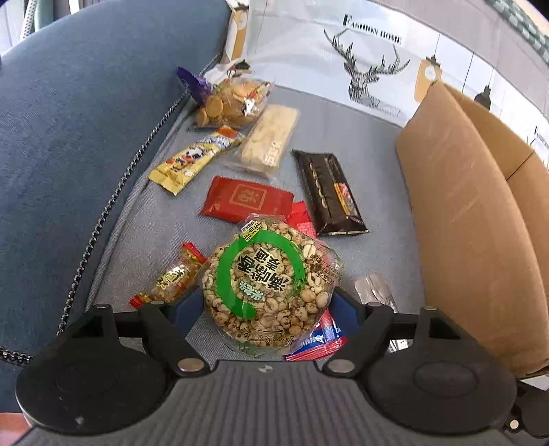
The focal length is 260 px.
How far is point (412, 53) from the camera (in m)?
0.375
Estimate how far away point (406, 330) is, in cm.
8.0
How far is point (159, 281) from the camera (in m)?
0.172
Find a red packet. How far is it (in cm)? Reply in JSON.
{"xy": [231, 200], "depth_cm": 22.5}
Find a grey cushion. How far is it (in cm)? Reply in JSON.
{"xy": [88, 85], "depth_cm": 11.8}
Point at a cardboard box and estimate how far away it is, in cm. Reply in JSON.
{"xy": [477, 185], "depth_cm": 17.4}
